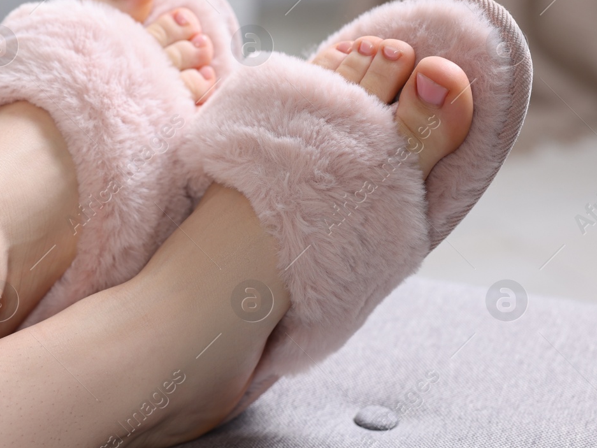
measured depth of the pink fluffy slipper at (357, 165)	23 in
